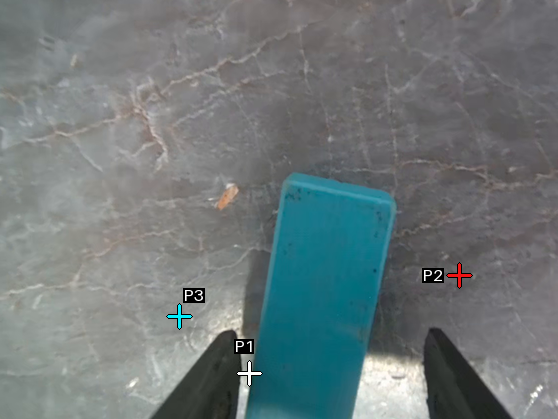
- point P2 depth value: 10 centimetres
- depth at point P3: 12 centimetres
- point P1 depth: 12 centimetres
